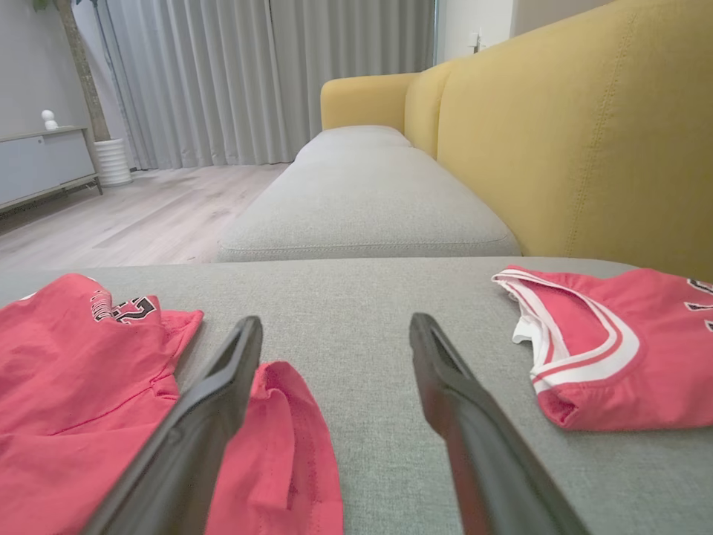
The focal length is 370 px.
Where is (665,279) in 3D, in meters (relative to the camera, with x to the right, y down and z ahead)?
(0.254, 0.010, 0.311)

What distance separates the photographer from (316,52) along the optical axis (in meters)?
3.372

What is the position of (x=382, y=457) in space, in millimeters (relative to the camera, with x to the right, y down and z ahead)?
(14, 104, 194)

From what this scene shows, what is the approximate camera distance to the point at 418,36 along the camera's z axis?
333.9cm

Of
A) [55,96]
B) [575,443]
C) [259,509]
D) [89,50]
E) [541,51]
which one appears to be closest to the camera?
[259,509]

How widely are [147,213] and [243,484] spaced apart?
94.17 inches

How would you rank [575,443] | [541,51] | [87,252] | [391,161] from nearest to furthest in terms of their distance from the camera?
[575,443] → [541,51] → [391,161] → [87,252]

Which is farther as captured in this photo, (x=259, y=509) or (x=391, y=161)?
(x=391, y=161)

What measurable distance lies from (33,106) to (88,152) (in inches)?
18.65

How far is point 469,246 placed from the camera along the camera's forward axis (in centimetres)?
62.3

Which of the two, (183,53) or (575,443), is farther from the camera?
(183,53)

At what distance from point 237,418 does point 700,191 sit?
27.40 inches

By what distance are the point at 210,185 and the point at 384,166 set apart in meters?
2.180

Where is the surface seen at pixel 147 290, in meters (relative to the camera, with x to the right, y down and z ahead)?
(-0.226, 0.025, 0.378)

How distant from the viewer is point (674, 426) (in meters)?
0.205

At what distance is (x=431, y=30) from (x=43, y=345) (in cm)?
381.6

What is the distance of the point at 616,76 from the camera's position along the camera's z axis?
50.7cm

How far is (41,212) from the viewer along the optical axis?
2334 millimetres

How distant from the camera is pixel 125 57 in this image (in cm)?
334.7

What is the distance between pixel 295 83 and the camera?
3466mm

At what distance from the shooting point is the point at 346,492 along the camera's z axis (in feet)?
0.580

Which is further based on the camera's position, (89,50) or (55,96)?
(89,50)

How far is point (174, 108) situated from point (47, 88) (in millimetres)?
1069
